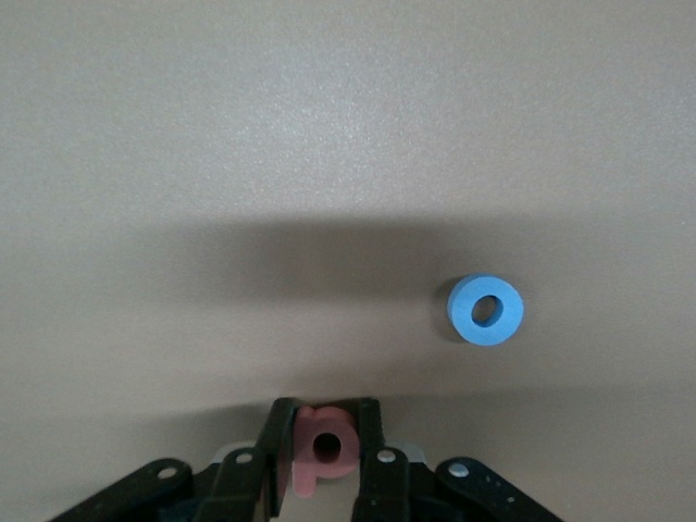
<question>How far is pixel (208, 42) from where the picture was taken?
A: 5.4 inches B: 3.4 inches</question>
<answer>A</answer>
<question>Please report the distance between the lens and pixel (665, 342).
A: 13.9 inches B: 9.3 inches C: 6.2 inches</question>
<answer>C</answer>
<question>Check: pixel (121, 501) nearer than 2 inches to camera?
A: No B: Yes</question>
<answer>A</answer>
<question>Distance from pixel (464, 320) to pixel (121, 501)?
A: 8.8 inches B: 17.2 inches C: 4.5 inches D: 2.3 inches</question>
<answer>C</answer>
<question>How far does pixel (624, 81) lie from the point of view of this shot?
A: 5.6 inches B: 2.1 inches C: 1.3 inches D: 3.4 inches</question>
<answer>A</answer>
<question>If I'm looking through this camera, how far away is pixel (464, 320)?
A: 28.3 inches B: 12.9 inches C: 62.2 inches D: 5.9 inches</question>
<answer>D</answer>
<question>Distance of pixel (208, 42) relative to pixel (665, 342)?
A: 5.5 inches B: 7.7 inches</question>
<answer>B</answer>
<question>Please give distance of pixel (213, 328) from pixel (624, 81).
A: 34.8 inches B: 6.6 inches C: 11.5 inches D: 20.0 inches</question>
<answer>B</answer>
